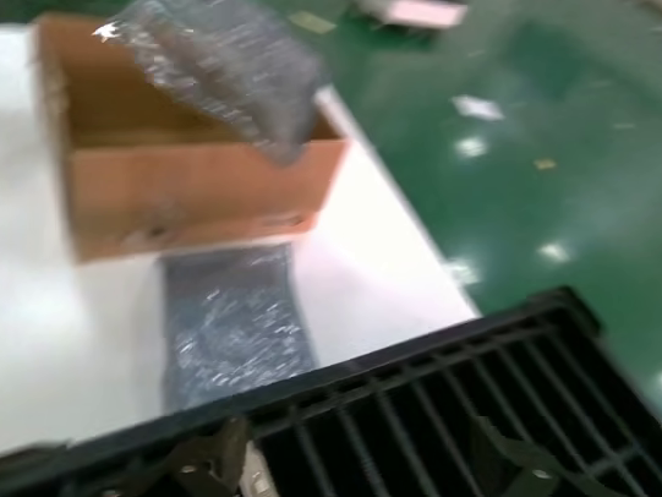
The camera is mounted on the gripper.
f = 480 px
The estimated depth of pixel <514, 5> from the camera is 4623 millimeters.
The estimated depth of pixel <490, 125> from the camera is 2787 millimeters.
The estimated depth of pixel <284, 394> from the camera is 364 millimeters.
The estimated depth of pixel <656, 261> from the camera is 2403 millimeters.
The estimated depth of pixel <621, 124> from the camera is 3478 millimeters.
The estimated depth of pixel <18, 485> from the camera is 276 millimeters.
